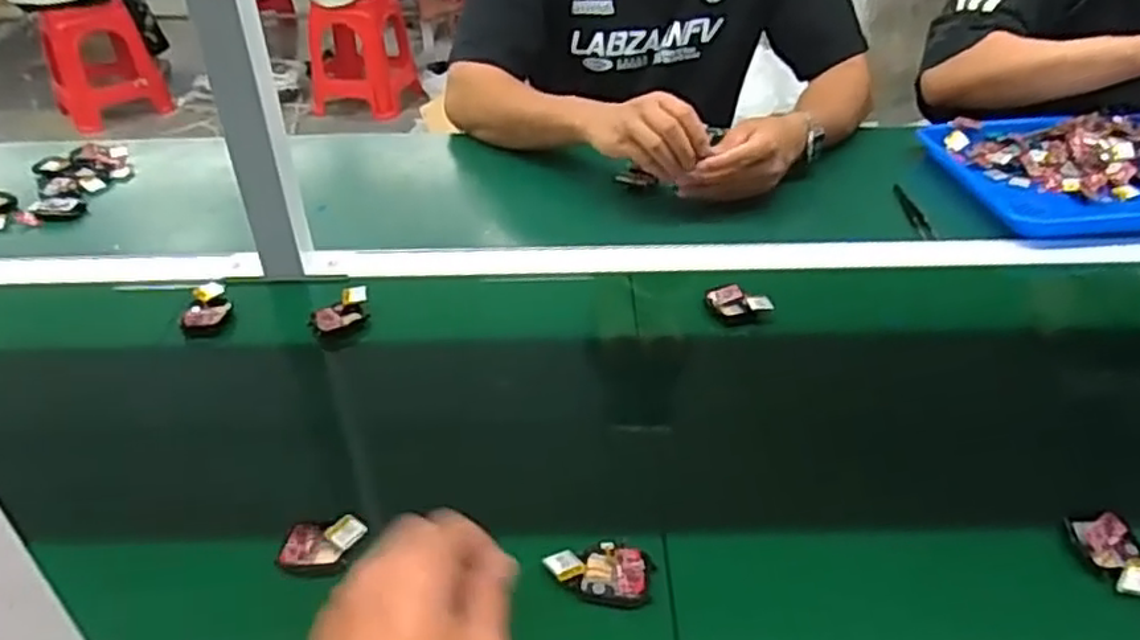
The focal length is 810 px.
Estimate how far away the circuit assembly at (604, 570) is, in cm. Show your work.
Endpoints: (541, 561), (650, 579)
True size ~ 6.6 cm
Size in pixels = sqrt((650 - 541)**2 + (579 - 561)**2) = 110 px
Depth = focal length * true size / size in pixels = 810 * 6.6 / 110 = 48.6 cm
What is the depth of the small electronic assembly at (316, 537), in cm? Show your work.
Endpoints: (279, 551), (366, 533)
True size ~ 5.6 cm
Size in pixels = sqrt((366 - 279)**2 + (551 - 533)**2) = 89 px
Depth = focal length * true size / size in pixels = 810 * 5.6 / 89 = 51.0 cm
